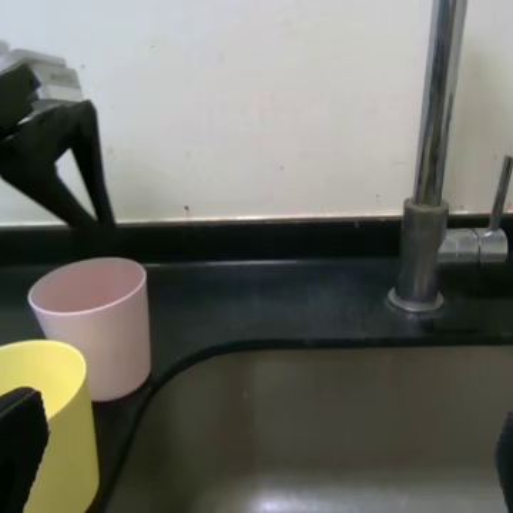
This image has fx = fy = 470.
Q1. As viewed from the wrist camera, by how much is the yellow cup at 70,449 above or below the gripper's line? Roughly is fine.
A1. 107 millimetres down

Q2. Please report the distance between the fingertips and the pink cup at 96,335. Roughly is fine.
A2. about 225 millimetres

Q3. How far should the hand move laterally to line up with the faucet at 432,157? Roughly is fine.
A3. 121 millimetres right

Q4. Estimate how far the yellow cup at 70,449 sits to the left or right of the gripper tips. Roughly is fine.
A4. 98 millimetres left

Q5. How much more forward travel do the fingers need to be level with the faucet at 432,157? Roughly is fine.
A5. about 293 millimetres

